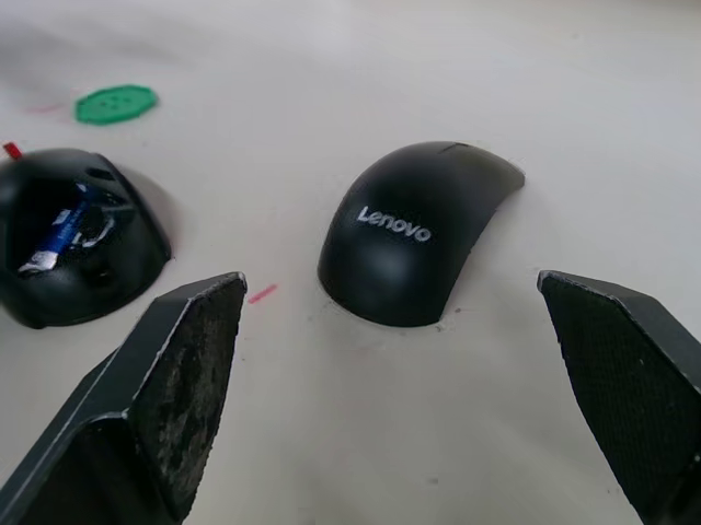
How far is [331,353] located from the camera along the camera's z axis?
0.145 m

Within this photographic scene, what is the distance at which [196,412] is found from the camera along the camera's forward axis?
0.231ft

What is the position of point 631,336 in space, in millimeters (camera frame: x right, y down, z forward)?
(46, 13, 69)

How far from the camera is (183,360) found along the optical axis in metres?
0.067

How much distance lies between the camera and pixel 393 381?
13.7cm

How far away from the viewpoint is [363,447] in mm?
119

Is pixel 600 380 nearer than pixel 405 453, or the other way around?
pixel 600 380

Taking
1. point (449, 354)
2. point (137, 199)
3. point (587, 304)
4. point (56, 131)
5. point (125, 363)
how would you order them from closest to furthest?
point (125, 363) → point (587, 304) → point (449, 354) → point (137, 199) → point (56, 131)

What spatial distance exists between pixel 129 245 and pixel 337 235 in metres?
0.079

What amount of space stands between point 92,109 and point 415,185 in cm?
21.8

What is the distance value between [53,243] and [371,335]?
0.118 m

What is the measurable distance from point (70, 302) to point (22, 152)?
139 millimetres

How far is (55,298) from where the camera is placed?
0.149m

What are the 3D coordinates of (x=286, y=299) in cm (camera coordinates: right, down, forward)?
(-2.4, 1.6, 16.3)

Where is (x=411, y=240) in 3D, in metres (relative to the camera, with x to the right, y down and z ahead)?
(0.021, -0.006, 0.150)

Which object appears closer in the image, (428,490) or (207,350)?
(207,350)

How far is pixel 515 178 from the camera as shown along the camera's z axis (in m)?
0.198

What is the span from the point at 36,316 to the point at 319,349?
0.102 meters

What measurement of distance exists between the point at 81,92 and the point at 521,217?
0.294m

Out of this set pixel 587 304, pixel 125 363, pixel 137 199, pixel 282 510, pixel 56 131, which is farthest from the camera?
pixel 56 131

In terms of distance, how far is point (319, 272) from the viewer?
0.168 m

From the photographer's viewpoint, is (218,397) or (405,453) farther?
(405,453)

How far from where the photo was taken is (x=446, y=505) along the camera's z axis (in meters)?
0.103
